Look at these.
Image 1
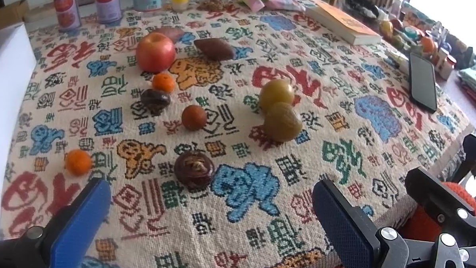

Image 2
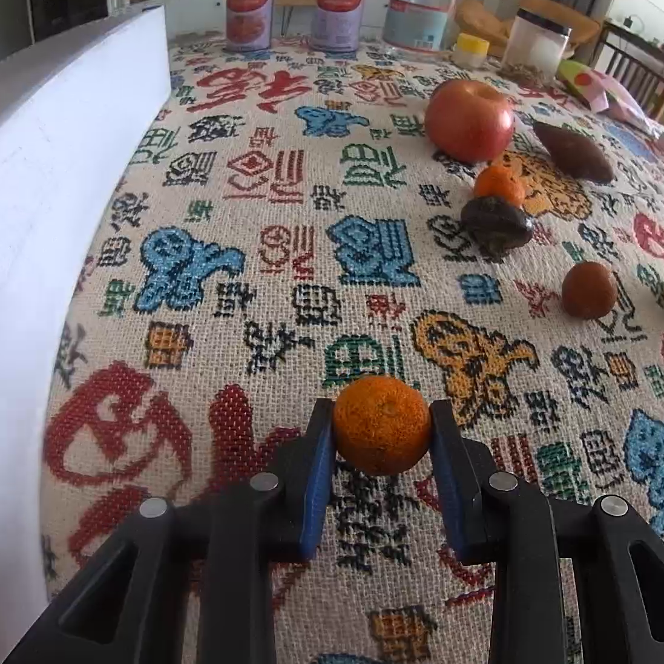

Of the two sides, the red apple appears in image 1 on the left.
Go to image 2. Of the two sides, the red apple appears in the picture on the right.
